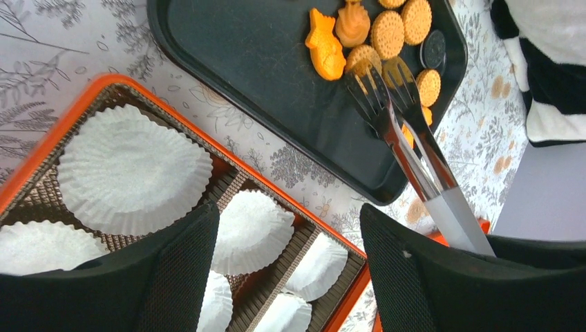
Along the viewing direction, how far away is the dark round cookie seen at 433,48? Round it. 36 cm
How much deeper does the spot at 512,169 sit in the image than the fish-shaped cookie seen at 324,52? Round it. 39 cm
Report the depth difference of the spot at 495,135 with respect to the spot at 316,97. Round it. 26 cm
Work out how far the spot at 301,192 is from the camera's viewpoint. Round it. 32 cm
depth from camera for the spot at 103,241
Round it. 21 cm
Pick the nearer of the spot at 272,70 and the spot at 88,128. the spot at 88,128
